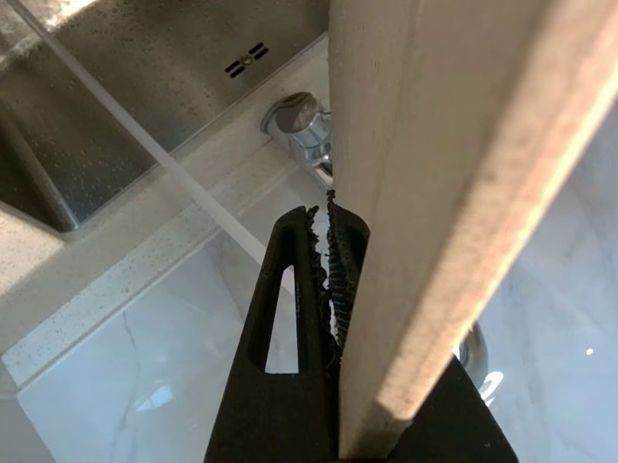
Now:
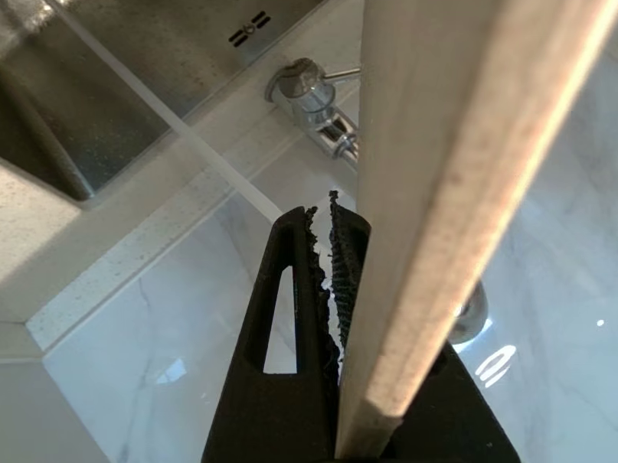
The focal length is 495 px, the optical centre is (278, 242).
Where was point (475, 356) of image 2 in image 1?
hidden
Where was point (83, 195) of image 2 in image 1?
[67, 226]
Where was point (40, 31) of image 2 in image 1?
[31, 55]
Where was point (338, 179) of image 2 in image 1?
hidden
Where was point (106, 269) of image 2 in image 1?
[89, 302]
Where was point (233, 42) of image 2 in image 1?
[229, 73]
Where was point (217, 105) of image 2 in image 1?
[211, 137]
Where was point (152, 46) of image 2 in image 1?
[146, 74]
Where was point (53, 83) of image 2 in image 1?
[41, 109]
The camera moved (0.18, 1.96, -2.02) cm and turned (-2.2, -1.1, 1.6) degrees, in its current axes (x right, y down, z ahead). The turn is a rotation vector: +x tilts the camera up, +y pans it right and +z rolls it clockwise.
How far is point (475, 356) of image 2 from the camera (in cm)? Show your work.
In image 1: hidden, so can't triangulate
Estimated depth ≈ 50.7 cm
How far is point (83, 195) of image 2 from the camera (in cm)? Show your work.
In image 1: (67, 226)
Lens distortion: small
With the camera's turn undone = (67, 226) rotated by (2.2, 1.1, -1.6) degrees = (77, 213)
Disparity in y = 213 - 195 = 18 px
Pixels from centre = 213 - 242 = -29 px
Depth = (focal length * move down - pixels from centre * move ahead) / disparity = (495 * 1.96 - (-29) * (-2.02)) / 18 = (970.2 - 58.58) / 18 = 911.62 / 18 = 50.6 cm
